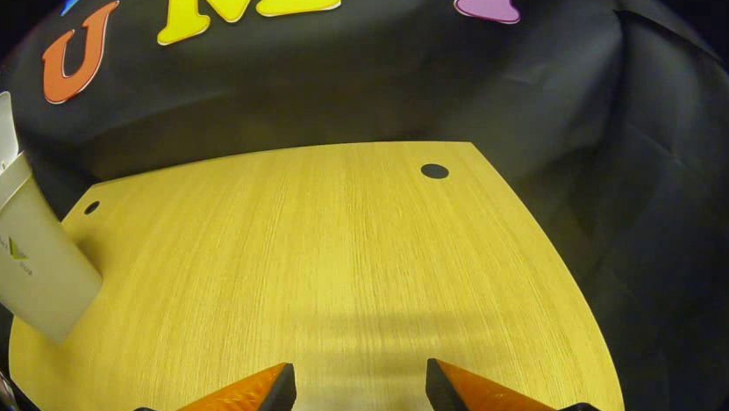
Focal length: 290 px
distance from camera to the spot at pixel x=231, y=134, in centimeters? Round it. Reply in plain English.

Looking through the camera, the spot at pixel x=231, y=134 is about 55 centimeters away.

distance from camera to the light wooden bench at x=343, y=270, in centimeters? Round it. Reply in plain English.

Looking through the camera, the light wooden bench at x=343, y=270 is about 34 centimeters away.

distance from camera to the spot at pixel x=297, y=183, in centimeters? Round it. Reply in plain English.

Looking through the camera, the spot at pixel x=297, y=183 is about 50 centimeters away.

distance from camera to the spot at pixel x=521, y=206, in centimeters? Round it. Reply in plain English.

Looking through the camera, the spot at pixel x=521, y=206 is about 45 centimeters away.

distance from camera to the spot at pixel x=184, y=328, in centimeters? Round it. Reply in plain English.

Looking through the camera, the spot at pixel x=184, y=328 is about 26 centimeters away.

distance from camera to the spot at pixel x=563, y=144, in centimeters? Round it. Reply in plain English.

Looking through the camera, the spot at pixel x=563, y=144 is about 57 centimeters away.

